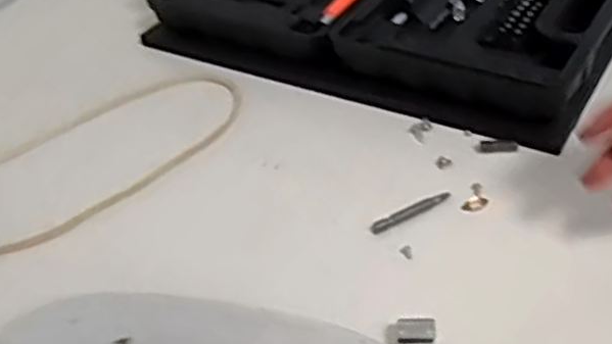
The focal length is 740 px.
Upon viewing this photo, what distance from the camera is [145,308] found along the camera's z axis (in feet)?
1.08

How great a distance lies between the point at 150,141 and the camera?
1.602ft

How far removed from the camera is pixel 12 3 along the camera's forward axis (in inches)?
26.07

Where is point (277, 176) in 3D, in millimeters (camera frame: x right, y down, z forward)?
(-16, 2, 445)

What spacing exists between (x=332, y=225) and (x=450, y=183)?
7.1 centimetres

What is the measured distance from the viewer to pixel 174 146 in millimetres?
483

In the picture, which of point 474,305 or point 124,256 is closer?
point 474,305

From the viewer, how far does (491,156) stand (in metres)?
0.42

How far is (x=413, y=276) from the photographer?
0.37 m

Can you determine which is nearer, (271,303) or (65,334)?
(65,334)

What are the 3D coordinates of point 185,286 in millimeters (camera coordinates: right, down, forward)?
(-62, 59, 401)

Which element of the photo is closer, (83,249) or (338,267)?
(338,267)

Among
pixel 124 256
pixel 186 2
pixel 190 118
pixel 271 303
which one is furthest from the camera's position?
pixel 186 2

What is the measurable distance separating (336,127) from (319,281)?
0.12m

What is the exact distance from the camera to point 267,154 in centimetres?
46.0

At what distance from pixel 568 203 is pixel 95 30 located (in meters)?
0.40

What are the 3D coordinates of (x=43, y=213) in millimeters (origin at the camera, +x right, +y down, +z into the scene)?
(-149, 23, 449)

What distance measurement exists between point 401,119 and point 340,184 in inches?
2.67

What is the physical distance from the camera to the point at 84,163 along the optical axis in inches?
18.78

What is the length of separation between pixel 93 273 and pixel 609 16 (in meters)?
0.35

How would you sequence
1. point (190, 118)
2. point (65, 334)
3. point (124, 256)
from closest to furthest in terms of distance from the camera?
1. point (65, 334)
2. point (124, 256)
3. point (190, 118)

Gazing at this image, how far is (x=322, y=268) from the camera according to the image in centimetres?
38.9

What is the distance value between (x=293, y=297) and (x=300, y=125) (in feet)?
0.44
